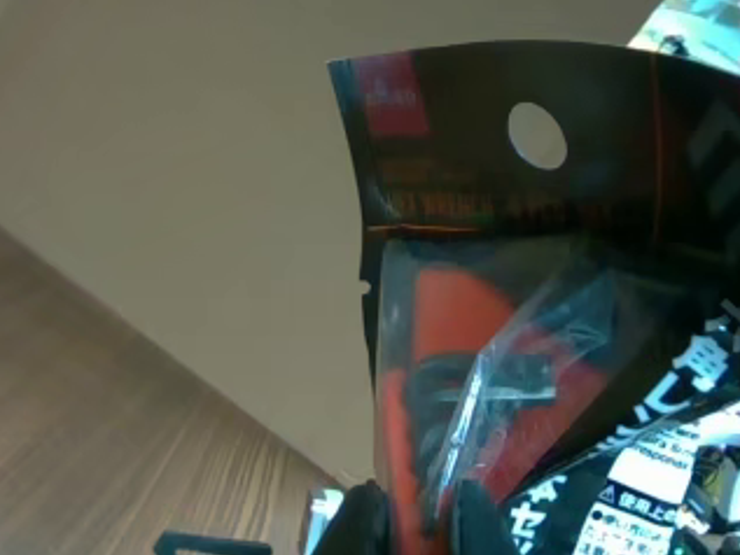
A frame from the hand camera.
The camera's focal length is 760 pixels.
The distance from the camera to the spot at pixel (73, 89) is 92.7 cm.
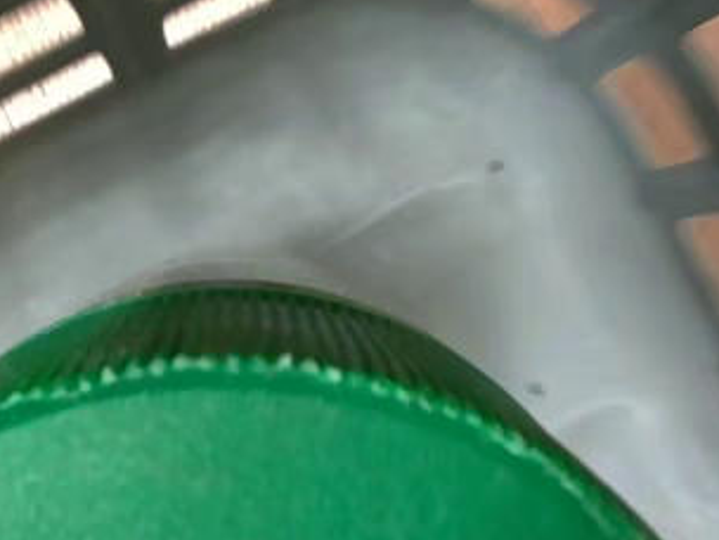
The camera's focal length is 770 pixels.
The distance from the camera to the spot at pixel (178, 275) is 14.7 cm.
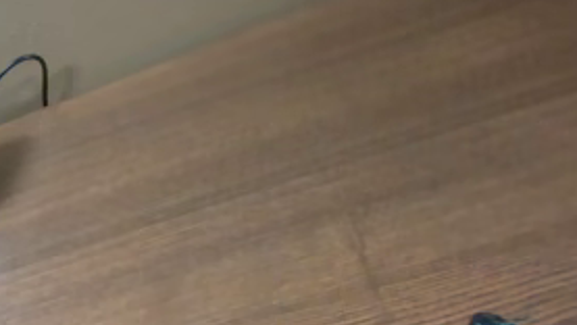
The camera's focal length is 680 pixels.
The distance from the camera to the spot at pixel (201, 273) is 37.7 cm.
